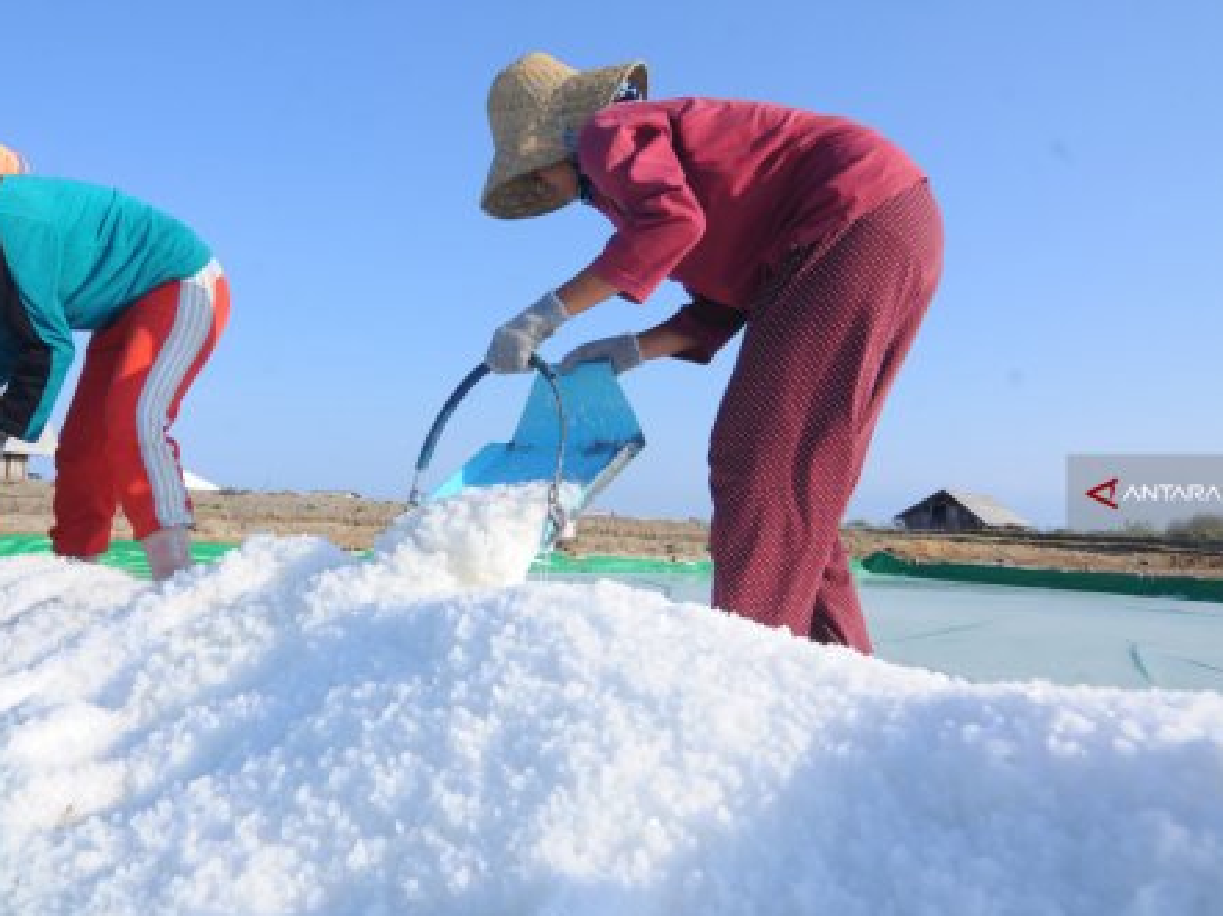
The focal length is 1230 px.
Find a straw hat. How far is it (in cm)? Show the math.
Pixel: (540, 125)
Endpoints: (485, 211), (612, 65)
Span in the image = sqrt((612 - 485)^2 + (211 - 65)^2) = 194 px
True span: about 36.7 cm
Distance from the camera = focal length * true span / span in the image = 1230 * 36.7 / 194 = 232.7 cm
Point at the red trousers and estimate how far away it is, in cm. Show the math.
Pixel: (814, 419)
Endpoints: (753, 618), (875, 208)
Span in the image = sqrt((875 - 753)^2 + (618 - 208)^2) = 428 px
True span: about 70.1 cm
Distance from the camera = focal length * true span / span in the image = 1230 * 70.1 / 428 = 201.5 cm
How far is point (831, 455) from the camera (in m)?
2.010
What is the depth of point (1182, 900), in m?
0.920
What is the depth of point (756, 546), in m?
1.994
